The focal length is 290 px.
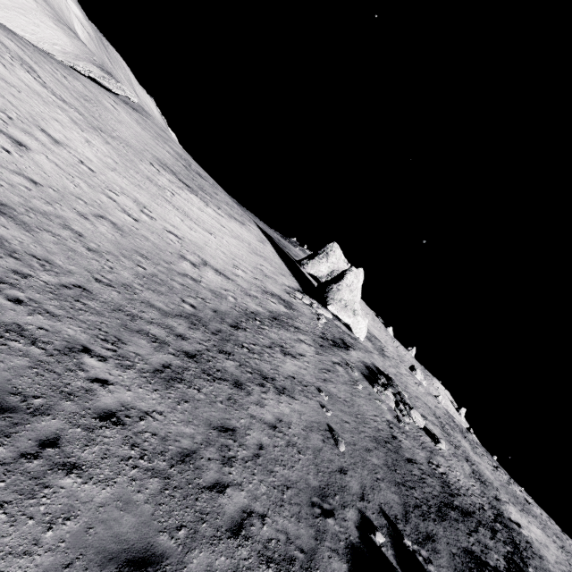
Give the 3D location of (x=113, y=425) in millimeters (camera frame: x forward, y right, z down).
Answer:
(6898, -4171, 3374)

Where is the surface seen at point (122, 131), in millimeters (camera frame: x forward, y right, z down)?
(24891, -14195, -13418)

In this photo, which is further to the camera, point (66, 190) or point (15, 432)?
point (66, 190)

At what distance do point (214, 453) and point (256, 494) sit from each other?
1615 mm

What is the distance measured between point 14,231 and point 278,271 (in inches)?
848

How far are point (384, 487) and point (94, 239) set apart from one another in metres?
16.4

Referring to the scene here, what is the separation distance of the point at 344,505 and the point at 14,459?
942cm

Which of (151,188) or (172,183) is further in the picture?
(172,183)

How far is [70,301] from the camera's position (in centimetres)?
910

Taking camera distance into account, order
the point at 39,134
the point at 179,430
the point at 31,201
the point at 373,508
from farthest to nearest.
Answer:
1. the point at 39,134
2. the point at 31,201
3. the point at 373,508
4. the point at 179,430

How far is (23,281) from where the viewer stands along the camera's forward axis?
8.45m

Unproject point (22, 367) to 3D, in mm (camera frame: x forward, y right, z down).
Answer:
(6500, -5982, 1859)

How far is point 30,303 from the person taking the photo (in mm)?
8047

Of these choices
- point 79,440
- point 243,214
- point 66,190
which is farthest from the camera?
point 243,214

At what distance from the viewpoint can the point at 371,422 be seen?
53.8 feet

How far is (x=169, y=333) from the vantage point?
11297 mm

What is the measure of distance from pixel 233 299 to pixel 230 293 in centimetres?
59

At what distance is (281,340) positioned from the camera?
58.3 ft

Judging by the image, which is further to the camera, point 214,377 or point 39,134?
point 39,134

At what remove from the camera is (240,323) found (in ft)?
52.6

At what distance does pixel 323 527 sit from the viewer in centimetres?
848

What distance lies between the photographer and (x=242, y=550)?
21.4 ft

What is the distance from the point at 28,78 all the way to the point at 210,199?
16.0 m
